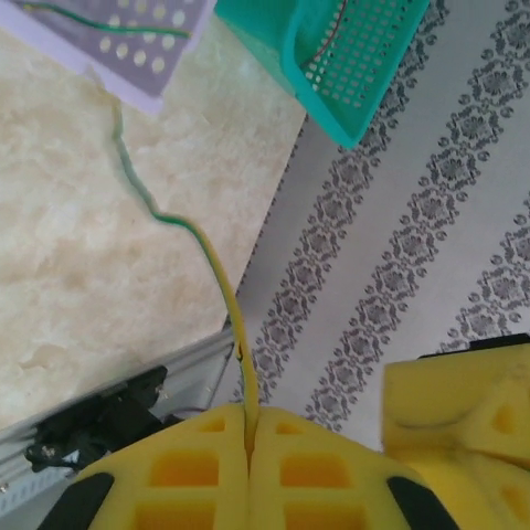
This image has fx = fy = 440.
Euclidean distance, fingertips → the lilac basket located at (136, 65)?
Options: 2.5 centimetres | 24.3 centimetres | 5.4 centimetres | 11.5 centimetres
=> 24.3 centimetres
